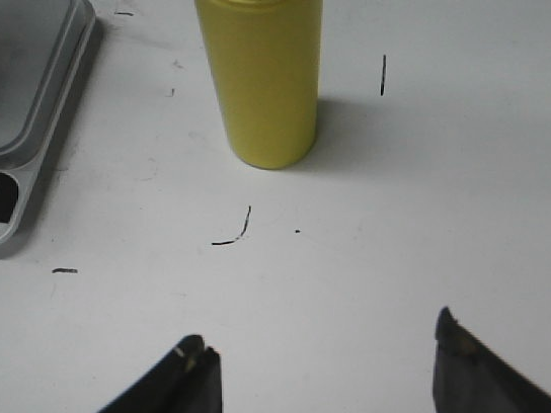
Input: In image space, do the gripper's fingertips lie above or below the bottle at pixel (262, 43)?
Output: below
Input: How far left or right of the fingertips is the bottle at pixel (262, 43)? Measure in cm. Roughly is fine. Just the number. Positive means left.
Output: 3
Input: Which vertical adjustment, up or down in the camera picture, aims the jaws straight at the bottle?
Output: up
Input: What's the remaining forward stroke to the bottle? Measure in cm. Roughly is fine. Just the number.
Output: 16
